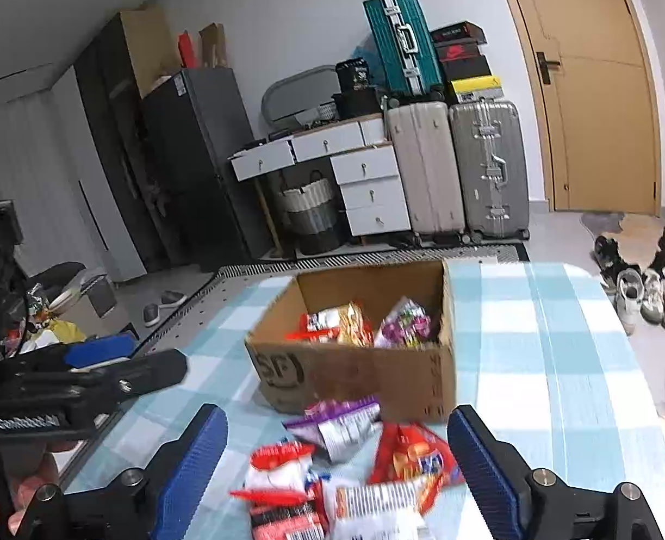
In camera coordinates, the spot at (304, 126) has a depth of 1.80 metres.
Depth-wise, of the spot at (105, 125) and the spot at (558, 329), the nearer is the spot at (558, 329).
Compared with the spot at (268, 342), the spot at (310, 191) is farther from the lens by 1.57 metres.
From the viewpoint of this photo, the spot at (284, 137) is 1.74 metres away.
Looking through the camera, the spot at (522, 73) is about 1.52 metres away.
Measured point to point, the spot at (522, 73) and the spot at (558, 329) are 1.95 metres apart.
